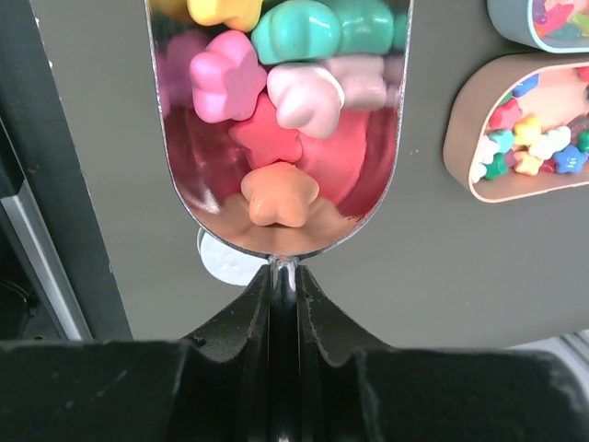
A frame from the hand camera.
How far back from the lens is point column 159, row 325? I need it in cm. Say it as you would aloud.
Thirty-three centimetres
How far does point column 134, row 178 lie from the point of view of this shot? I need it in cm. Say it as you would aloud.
Twenty-four centimetres
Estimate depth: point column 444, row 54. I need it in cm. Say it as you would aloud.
Twenty-four centimetres
